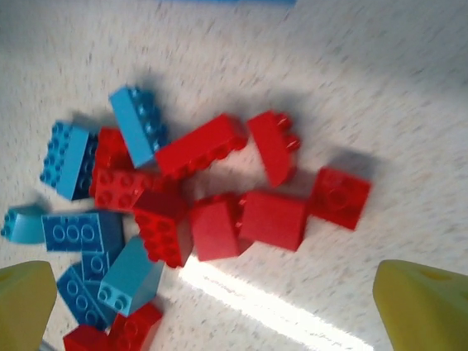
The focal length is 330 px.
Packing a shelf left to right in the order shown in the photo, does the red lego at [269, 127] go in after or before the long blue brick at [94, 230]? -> After.
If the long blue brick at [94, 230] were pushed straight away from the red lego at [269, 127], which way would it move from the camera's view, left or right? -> Left.
